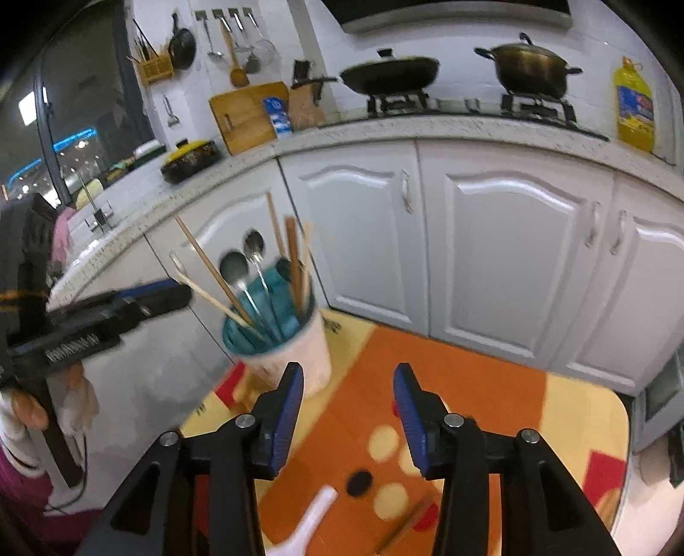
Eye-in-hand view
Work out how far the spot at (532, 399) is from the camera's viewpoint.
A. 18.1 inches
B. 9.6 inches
B. 9.6 inches
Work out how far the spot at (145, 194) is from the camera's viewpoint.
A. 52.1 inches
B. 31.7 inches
B. 31.7 inches
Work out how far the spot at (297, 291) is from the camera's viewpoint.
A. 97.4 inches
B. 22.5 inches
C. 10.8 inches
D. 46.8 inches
C. 10.8 inches
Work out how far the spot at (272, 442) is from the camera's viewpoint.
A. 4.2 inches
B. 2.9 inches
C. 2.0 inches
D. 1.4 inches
B. 2.9 inches
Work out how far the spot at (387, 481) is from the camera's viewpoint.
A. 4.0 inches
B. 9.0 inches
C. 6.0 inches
B. 9.0 inches
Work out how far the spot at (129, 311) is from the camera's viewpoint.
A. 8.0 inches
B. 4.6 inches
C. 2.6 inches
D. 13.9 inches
B. 4.6 inches
